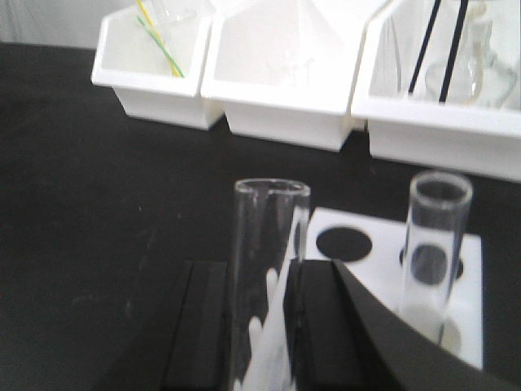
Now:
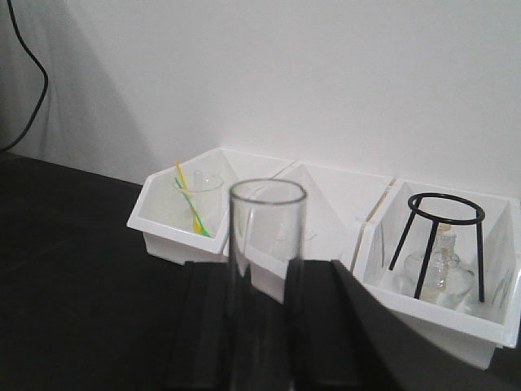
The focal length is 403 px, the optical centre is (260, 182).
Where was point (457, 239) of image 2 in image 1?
[494, 27]
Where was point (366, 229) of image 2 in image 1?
[371, 26]
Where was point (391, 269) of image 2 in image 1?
[409, 87]
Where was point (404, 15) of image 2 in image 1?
out of view
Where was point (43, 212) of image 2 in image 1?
[18, 91]
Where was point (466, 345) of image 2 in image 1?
[504, 151]
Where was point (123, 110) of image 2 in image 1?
out of view
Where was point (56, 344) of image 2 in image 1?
[29, 211]
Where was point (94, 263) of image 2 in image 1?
[71, 132]
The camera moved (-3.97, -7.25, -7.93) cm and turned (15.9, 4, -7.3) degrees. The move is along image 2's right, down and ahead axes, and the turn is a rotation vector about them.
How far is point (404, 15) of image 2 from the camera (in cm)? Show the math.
Match in image 1: out of view, so can't triangulate
Depth ≈ 53.6 cm
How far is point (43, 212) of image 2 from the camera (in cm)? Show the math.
Match in image 1: (18, 91)
Lens distortion: small
Corrected for the turn = (18, 91) rotated by (-15.9, -4, 7.3) degrees = (-6, 171)
Disparity in x = -6 - 43 = -49 px
Pixels from centre = -6 - 260 = -266 px
Depth = (focal length · move right - pixels from centre · move ahead) / disparity = (403 · (-3.97) - (-266) · (-7.93)) / (-49) = (-1599.91 - 2109.38) / (-49) = -3709.29 / (-49) = 75.7 cm
